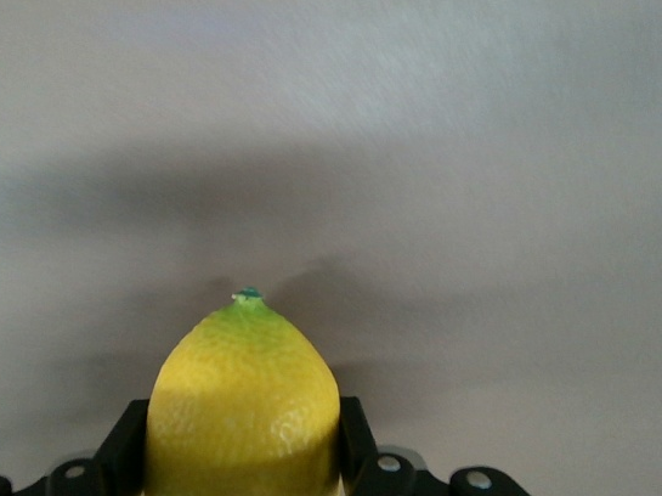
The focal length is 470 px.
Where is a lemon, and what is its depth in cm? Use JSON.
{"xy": [242, 446], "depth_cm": 11.9}
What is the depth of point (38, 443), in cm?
19.1
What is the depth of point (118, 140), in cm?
16.0
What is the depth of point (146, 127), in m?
0.16
